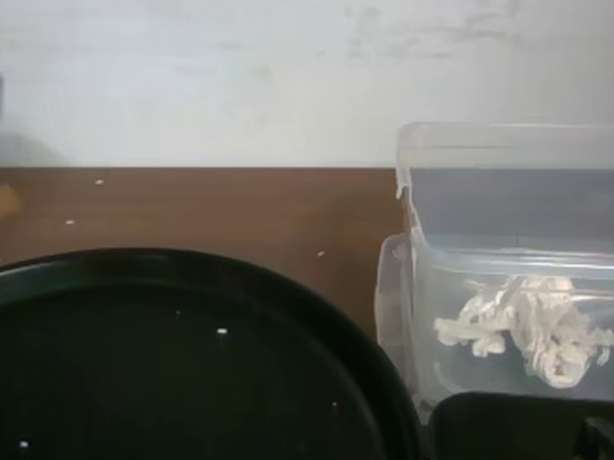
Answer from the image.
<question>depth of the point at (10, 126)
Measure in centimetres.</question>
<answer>62.5 cm</answer>
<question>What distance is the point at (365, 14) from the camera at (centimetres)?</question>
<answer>56.6 cm</answer>
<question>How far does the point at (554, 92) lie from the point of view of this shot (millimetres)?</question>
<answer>600 mm</answer>
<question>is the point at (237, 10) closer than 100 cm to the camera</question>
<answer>yes</answer>
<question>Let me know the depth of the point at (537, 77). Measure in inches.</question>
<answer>23.4 in</answer>
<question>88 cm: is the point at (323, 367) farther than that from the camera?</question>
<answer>no</answer>
